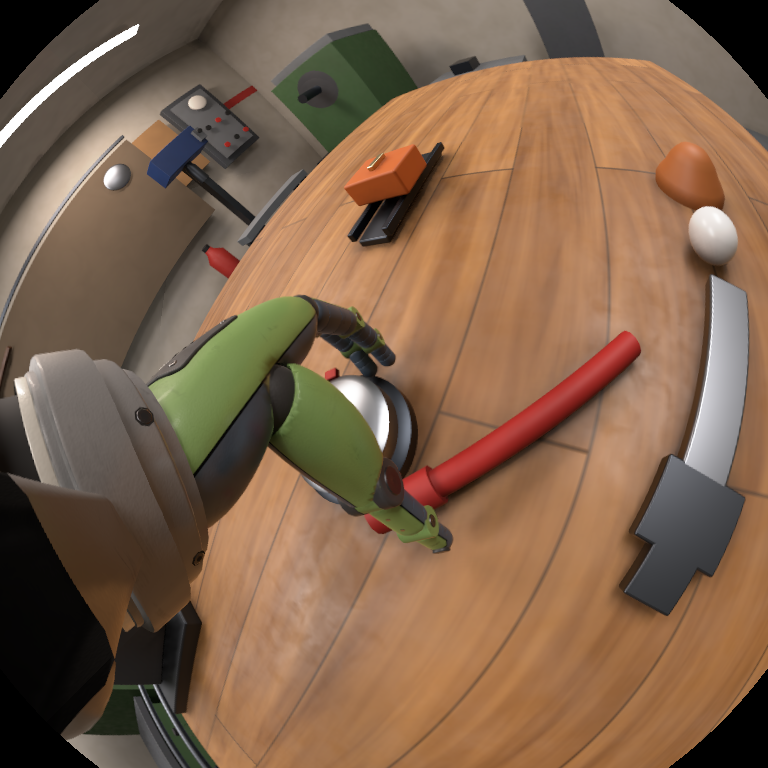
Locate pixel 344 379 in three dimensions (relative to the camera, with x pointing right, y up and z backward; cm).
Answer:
(-3.1, 0.4, -22.7)

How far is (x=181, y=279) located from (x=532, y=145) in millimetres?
3949

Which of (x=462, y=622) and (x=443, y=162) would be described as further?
(x=443, y=162)

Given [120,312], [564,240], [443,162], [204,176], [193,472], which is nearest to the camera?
[193,472]

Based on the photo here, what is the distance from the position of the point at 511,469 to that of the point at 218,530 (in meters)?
0.350

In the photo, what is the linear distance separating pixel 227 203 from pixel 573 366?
11.106ft

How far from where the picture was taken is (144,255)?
2.289 meters

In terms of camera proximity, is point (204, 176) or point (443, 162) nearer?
point (443, 162)

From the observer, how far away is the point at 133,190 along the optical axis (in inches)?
74.08

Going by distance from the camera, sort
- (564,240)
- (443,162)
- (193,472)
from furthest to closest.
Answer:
(443,162) > (564,240) > (193,472)

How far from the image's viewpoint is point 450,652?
12.8 cm

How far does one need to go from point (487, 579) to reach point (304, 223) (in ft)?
2.139

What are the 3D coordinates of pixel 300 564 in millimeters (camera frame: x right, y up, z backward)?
(-75, -162, -216)

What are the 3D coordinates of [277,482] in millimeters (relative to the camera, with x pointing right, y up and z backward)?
(-109, -101, -270)

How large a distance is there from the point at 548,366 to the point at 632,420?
70mm

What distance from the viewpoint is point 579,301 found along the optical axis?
178 millimetres

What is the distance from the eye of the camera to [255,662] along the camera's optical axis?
0.188 metres

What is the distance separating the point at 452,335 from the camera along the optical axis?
0.752 feet

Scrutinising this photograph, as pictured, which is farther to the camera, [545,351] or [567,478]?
[545,351]

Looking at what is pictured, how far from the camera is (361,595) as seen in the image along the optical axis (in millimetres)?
178

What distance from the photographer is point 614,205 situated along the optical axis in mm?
181

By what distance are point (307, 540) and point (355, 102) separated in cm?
302.8

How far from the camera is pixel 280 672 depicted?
171 millimetres
